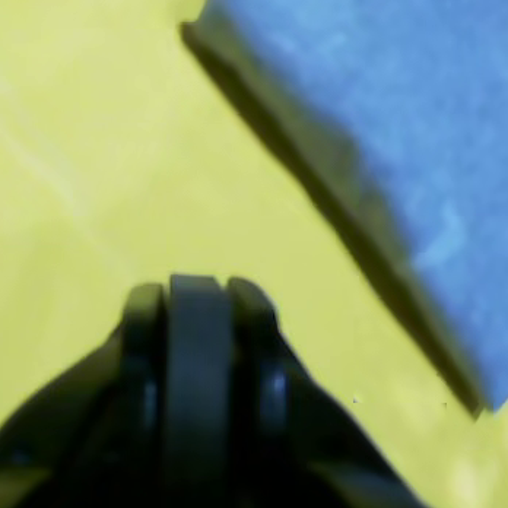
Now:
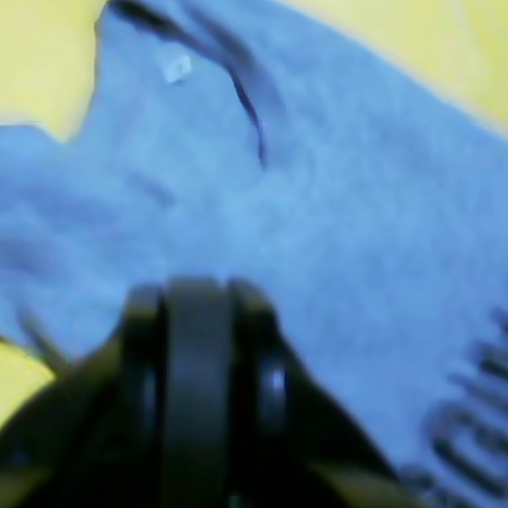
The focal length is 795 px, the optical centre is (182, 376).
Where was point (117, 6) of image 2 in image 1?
out of view
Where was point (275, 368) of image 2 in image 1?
on the gripper
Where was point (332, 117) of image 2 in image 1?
out of view
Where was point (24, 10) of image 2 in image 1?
out of view
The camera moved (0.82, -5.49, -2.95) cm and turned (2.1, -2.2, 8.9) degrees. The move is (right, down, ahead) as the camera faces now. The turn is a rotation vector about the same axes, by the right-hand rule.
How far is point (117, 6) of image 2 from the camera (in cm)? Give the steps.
In image 1: out of view, so can't triangulate
Depth by eye ≈ 31.9 cm
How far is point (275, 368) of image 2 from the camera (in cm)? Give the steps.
In image 1: it moves with the camera, so can't triangulate
Depth by eye ≈ 9.7 cm
